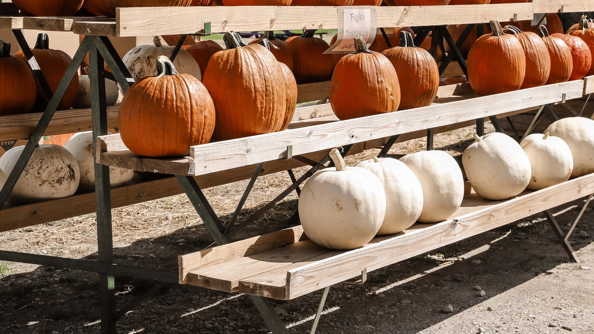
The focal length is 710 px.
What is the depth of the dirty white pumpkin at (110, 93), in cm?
377.7
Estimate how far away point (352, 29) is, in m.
3.504
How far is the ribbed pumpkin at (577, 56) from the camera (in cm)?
500.8
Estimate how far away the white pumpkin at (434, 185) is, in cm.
338.7
